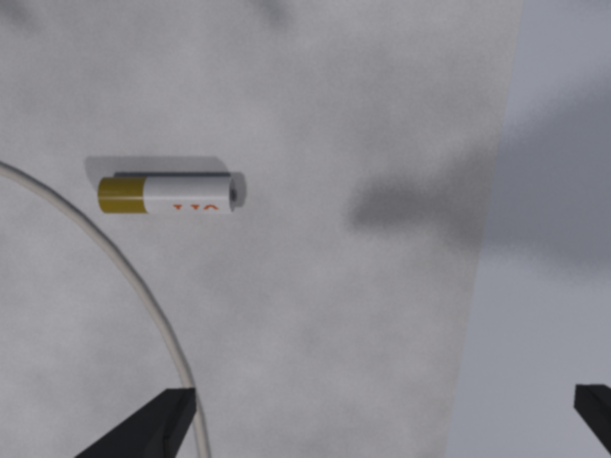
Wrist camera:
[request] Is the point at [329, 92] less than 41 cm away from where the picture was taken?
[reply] yes
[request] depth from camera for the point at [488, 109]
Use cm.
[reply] The camera is 21.8 cm from the point at [488, 109].
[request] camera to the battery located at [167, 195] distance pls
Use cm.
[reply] Roughly 21.9 cm.
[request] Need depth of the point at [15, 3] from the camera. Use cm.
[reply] 22.0 cm or so.
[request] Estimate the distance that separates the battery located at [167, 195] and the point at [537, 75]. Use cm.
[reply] Around 14.8 cm.
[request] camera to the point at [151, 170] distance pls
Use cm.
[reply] Looks like 23.2 cm.
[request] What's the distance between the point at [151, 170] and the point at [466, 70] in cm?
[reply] I'd say 12.9 cm.
